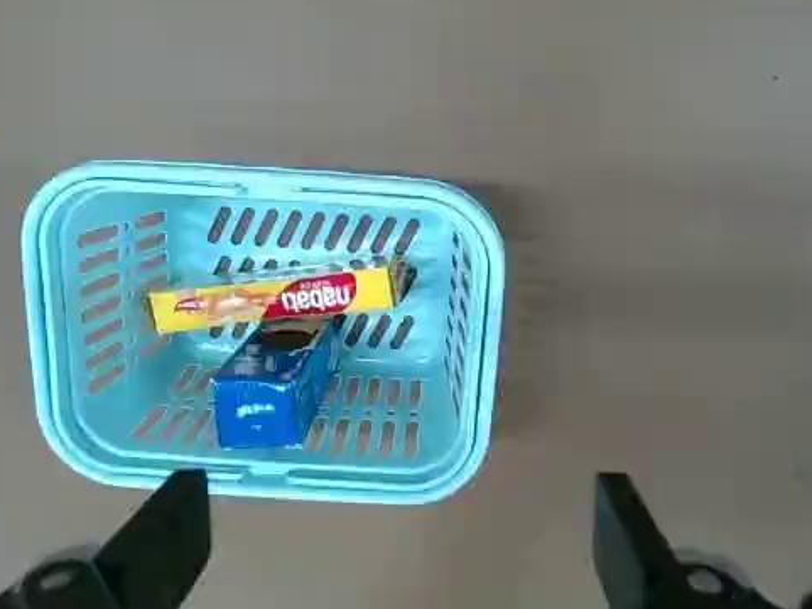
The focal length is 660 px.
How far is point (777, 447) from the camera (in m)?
0.659
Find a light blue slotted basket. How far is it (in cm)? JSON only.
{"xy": [112, 231], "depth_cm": 50.5}
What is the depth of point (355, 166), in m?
0.596
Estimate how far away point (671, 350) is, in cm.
63.5
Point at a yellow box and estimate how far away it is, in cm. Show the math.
Location: (326, 287)
Edge pixels: (276, 271), (281, 318)
Apparent size = √((281 − 276)² + (318 − 271)²) = 47 px
Real size ≈ 3.8 cm
Distance from the camera = focal length × real size / apparent size = 660 × 3.8 / 47 = 53.4 cm
